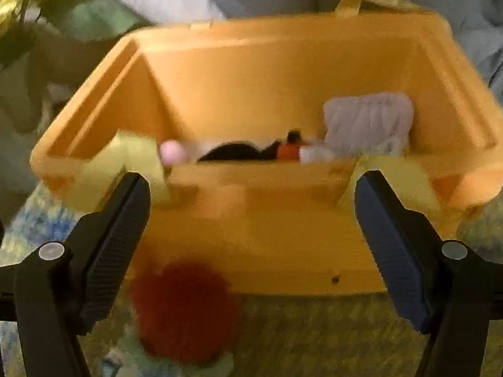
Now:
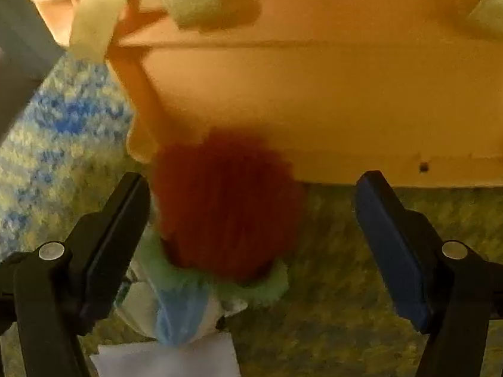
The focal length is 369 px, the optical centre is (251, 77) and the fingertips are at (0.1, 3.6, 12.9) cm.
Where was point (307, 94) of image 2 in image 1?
[241, 235]
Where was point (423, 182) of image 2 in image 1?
[335, 291]
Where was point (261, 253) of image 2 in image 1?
[211, 346]
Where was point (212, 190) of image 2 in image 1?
[174, 305]
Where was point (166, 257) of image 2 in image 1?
[144, 350]
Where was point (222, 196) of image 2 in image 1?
[181, 309]
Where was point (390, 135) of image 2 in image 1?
[306, 258]
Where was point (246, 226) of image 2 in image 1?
[199, 329]
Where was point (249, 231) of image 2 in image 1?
[201, 332]
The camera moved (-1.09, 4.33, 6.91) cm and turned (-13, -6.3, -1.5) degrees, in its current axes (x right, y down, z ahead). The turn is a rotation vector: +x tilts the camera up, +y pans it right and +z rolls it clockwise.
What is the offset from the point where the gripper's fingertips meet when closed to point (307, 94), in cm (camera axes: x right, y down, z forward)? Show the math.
In image 1: (241, 235)
Lens distortion: too large to triangulate
Depth by eye ≈ 17.1 cm
Right of the camera = (x − centre x) × depth ÷ focal length = (307 − 251) × 17.1 ÷ 369 = 2.6 cm
Down from the camera = (y − centre y) × depth ÷ focal length = (94 − 77) × 17.1 ÷ 369 = 0.8 cm
From the fingertips = (right, down, depth) − fingertips = (2.6, 0.8, 17.1) − (0.1, 3.6, 12.9) = (2.5, -2.8, 4.2) cm
If I closed now, would that point be between the fingertips? no
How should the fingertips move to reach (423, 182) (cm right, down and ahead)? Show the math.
In image 1: (335, 291)
Lens distortion: too large to triangulate
Depth by eye ≈ 18.3 cm
Right of the camera ≈ 9.6 cm
Down from the camera ≈ 5.8 cm
From the fingertips = (right, down, depth) − fingertips = (9.6, 5.8, 18.3) − (0.1, 3.6, 12.9) = (9.5, 2.2, 5.4) cm
If I closed now, would that point be between the fingertips? no
